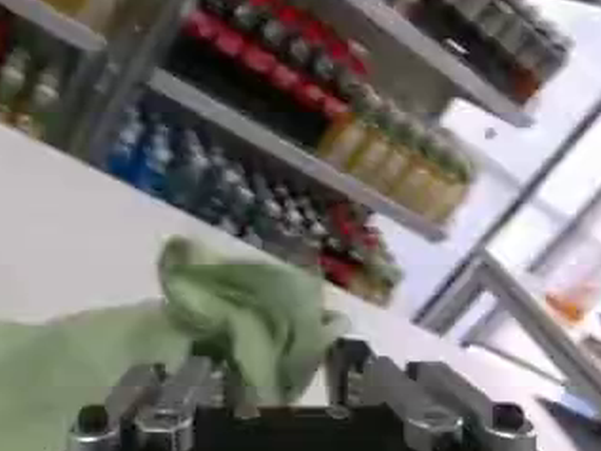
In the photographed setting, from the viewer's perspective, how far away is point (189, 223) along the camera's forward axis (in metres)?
0.561

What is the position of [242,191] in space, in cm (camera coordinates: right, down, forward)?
(-13.4, -7.8, 140.5)

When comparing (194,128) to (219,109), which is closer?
(219,109)

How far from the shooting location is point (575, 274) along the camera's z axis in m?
1.494

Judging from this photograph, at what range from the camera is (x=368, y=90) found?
144.6 centimetres

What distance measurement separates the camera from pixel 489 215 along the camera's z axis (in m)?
2.510

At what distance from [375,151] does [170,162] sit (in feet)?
1.554

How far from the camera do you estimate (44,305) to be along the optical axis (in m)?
0.351

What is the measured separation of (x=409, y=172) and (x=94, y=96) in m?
0.771

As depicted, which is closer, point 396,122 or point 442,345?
point 442,345

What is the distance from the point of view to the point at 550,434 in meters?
0.751

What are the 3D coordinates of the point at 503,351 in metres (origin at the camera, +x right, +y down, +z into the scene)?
(0.892, 0.555, 2.918)

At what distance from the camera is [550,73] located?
156.3 centimetres

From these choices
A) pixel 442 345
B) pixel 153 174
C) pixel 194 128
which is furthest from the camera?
pixel 194 128

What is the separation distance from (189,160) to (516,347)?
2.094 m

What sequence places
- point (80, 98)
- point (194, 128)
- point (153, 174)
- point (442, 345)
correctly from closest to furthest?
point (442, 345) < point (80, 98) < point (153, 174) < point (194, 128)

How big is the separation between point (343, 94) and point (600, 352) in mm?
740

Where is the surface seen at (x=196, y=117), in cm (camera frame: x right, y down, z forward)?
(-25.7, -26.6, 151.3)

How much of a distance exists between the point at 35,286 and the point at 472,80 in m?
1.314

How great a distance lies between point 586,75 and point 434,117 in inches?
29.36

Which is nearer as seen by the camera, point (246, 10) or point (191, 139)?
point (246, 10)

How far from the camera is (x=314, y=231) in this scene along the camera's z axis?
59.95 inches

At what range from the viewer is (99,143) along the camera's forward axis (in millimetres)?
1145
